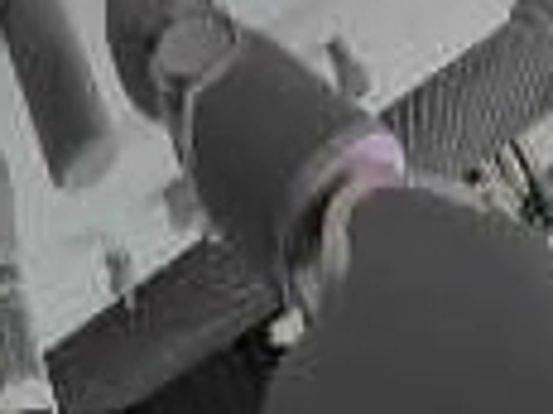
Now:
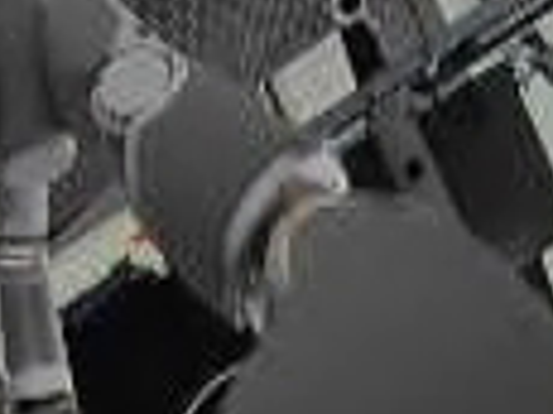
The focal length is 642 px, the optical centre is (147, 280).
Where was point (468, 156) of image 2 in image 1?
out of view
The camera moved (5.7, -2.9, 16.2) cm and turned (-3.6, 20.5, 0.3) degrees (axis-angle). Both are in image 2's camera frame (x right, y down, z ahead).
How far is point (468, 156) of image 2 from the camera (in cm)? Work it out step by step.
Match in image 1: out of view, so can't triangulate
Depth: about 114.5 cm
